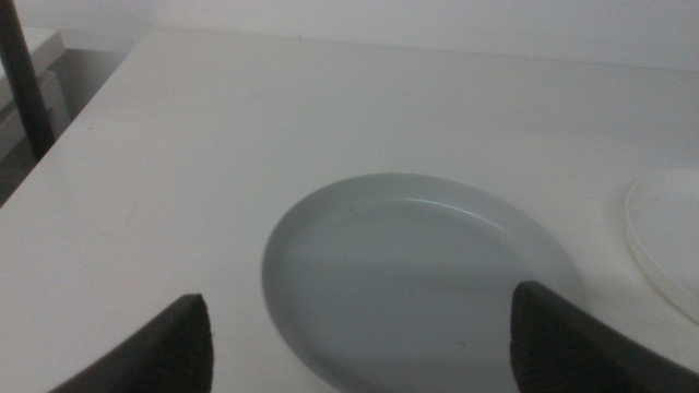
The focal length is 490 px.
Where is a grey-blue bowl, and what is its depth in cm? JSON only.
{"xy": [421, 289], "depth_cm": 29.1}
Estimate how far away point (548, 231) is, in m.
0.344
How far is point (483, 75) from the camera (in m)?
0.556
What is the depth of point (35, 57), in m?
0.532
